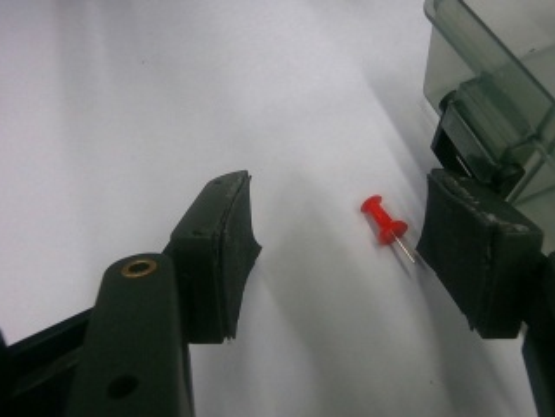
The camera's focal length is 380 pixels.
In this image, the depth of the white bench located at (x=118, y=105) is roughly 15.3 cm.
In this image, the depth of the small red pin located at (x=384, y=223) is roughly 10.2 cm.
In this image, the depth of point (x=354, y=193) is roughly 11.4 cm.
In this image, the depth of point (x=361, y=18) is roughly 14.6 cm.
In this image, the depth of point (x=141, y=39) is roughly 16.9 cm.
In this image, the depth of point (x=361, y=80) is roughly 13.2 cm.
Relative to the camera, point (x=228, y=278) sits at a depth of 7.5 cm.
